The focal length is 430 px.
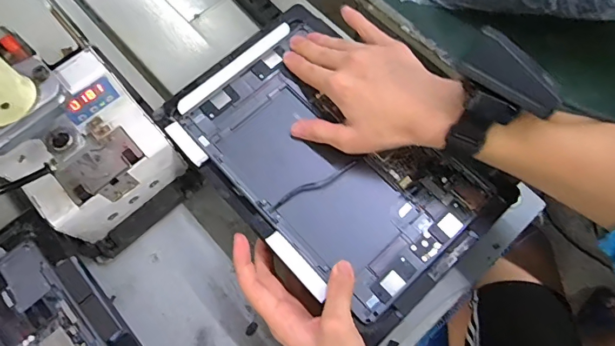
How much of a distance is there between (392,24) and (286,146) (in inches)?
8.66

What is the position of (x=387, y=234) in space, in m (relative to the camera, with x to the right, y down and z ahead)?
(0.071, 0.054, 0.375)

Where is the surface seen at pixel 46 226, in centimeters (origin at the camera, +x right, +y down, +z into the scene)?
(-23.0, 4.7, 37.5)

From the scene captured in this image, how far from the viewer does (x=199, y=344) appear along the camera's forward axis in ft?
1.376

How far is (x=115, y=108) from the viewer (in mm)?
395

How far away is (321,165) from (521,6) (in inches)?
10.92

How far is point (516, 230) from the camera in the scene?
1.489 ft

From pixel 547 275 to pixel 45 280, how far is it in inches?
23.74

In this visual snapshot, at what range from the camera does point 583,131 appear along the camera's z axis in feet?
0.947

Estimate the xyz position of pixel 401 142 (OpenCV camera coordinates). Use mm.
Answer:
(77, -25, 351)

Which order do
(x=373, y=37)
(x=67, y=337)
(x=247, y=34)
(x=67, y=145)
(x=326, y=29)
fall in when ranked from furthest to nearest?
(x=247, y=34)
(x=326, y=29)
(x=373, y=37)
(x=67, y=337)
(x=67, y=145)

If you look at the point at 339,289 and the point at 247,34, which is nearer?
the point at 339,289

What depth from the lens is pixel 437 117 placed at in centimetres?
32.6

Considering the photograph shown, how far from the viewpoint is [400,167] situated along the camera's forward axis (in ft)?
1.290

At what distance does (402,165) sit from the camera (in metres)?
0.394

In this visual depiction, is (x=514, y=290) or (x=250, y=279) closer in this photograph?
(x=250, y=279)

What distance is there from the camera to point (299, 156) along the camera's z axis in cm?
40.2

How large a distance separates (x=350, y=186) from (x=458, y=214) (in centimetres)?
9.8

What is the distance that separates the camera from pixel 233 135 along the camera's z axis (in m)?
0.409

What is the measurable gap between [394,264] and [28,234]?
319mm

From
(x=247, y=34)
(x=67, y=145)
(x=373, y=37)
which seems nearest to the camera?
(x=67, y=145)

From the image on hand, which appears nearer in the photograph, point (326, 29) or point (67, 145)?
point (67, 145)

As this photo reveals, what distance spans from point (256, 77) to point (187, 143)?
96 mm
